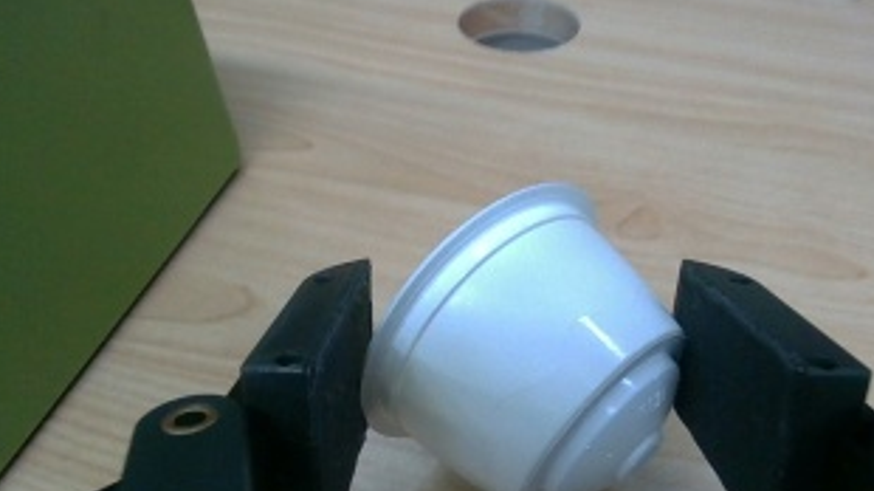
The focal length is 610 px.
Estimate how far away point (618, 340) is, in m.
0.08
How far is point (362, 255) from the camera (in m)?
0.16
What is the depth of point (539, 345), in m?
0.08
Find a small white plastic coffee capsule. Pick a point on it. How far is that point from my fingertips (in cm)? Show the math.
Where the fingertips would meet: pixel (509, 329), depth ≈ 11.2 cm
Small white plastic coffee capsule: pixel (522, 371), depth ≈ 7.7 cm
Ahead = object depth - fingertip depth = 7.7 - 11.2 = -3.5 cm
Right of the fingertips ≈ -0.1 cm
Down from the fingertips ≈ 0.3 cm
Straight-line distance = √(ahead² + right² + down²) = √((-3.5)² + (-0.1)² + 0.3²) = 3.5 cm
